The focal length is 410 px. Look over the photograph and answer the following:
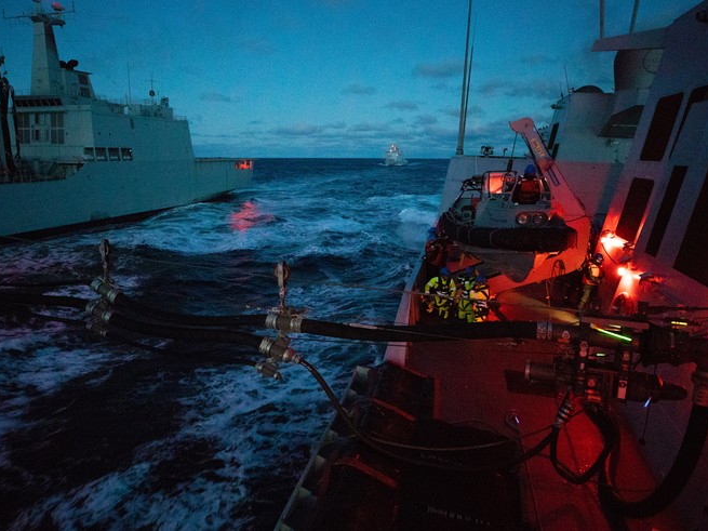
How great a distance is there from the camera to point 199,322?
9.98 feet

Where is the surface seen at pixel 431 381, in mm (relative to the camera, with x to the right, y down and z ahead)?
(1156, 1740, 6307)

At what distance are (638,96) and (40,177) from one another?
29912 millimetres

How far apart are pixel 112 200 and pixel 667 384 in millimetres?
29953

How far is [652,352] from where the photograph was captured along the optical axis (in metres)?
2.95

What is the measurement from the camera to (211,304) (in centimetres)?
1398

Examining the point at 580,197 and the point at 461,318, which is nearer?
the point at 461,318

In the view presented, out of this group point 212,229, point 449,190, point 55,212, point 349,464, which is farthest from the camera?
point 212,229

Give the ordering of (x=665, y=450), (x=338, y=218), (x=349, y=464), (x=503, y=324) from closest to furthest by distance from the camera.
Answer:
(x=503, y=324) → (x=349, y=464) → (x=665, y=450) → (x=338, y=218)

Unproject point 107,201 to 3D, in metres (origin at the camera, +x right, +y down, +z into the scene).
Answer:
(-16.04, -4.15, 25.97)

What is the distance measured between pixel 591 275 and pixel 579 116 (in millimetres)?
12022

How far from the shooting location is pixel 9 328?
1148 cm

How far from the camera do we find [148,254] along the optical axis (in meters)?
20.6

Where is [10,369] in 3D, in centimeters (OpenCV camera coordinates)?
(-816, 246, 934)

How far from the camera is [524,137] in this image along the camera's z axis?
36.1 feet

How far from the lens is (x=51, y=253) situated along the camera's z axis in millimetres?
19702

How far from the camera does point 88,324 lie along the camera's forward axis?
322 centimetres

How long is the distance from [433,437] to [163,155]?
108 ft

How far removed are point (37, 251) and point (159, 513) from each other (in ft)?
64.9

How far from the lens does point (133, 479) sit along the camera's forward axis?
6339mm

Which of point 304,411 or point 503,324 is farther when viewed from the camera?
point 304,411

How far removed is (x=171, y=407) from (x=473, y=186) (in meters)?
11.6

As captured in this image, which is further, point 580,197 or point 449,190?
point 449,190
